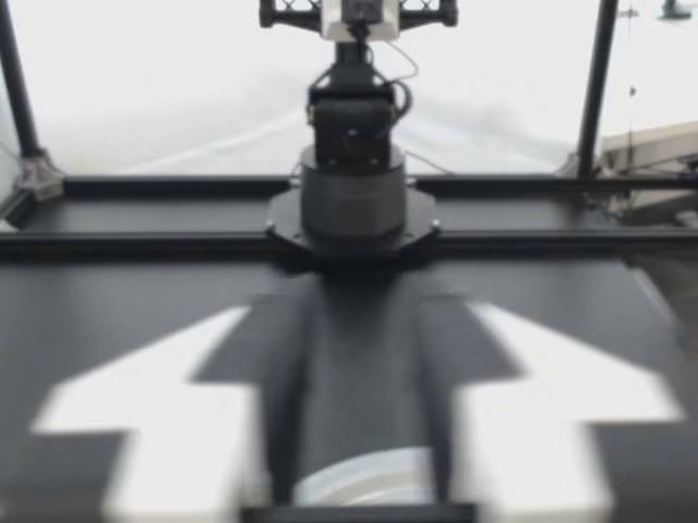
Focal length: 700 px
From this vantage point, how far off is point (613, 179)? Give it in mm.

918 millimeters

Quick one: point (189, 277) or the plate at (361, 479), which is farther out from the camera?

Point (189, 277)

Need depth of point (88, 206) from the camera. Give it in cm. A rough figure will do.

87 centimeters

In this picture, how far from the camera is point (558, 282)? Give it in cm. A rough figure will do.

72 centimeters

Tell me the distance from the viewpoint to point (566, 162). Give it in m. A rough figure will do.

0.93 meters

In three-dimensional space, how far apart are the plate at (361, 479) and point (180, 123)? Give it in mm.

710 millimeters

